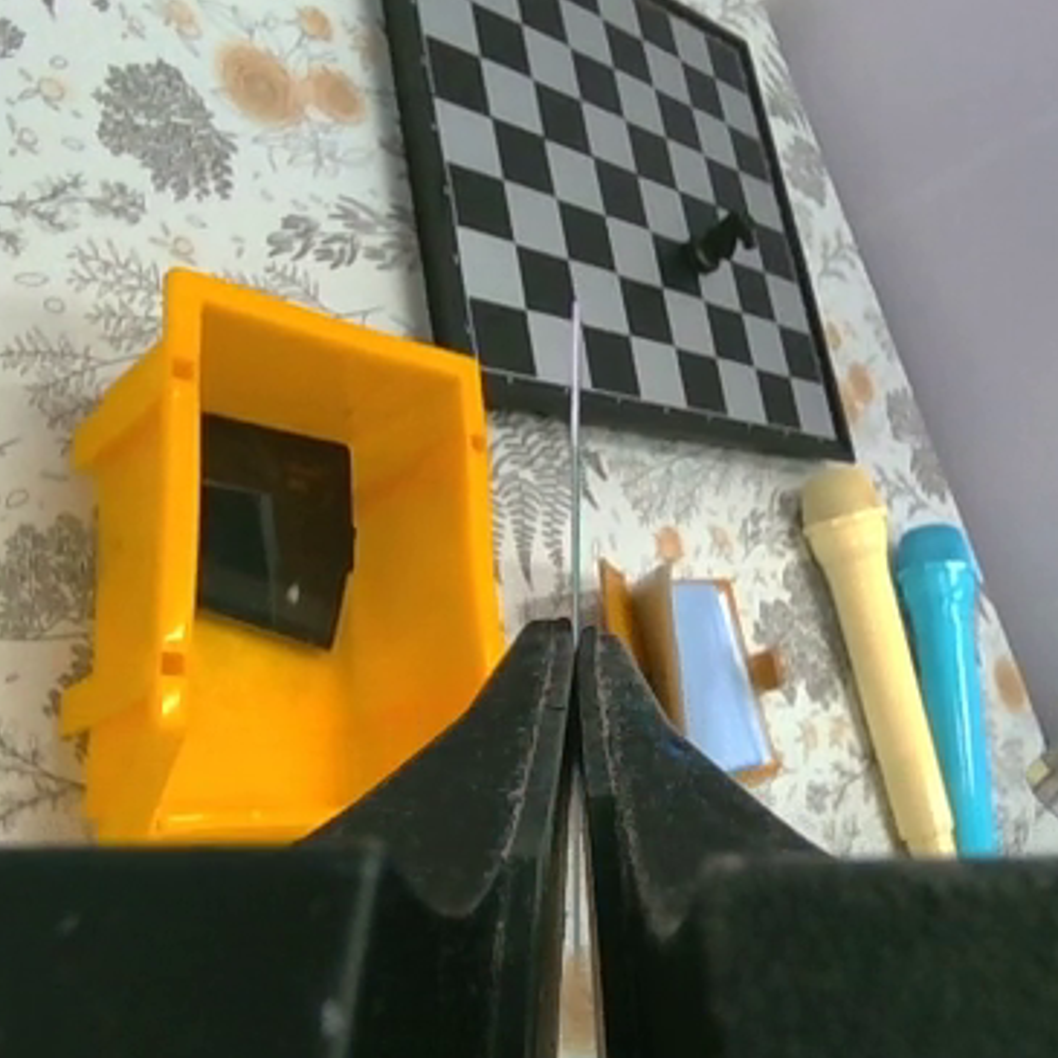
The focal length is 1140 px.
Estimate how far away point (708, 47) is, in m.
0.755
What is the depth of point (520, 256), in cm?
54.7
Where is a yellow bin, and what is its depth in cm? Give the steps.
Pixel: (233, 734)
Edges: (101, 551), (492, 568)
Apparent span = sqrt((492 - 101)^2 + (568 - 551)^2) = 391 px
Real span ≈ 12.5 cm
Distance from the camera = focal length * real span / apparent span = 1140 * 12.5 / 391 = 36.4 cm
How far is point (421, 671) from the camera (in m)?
0.400
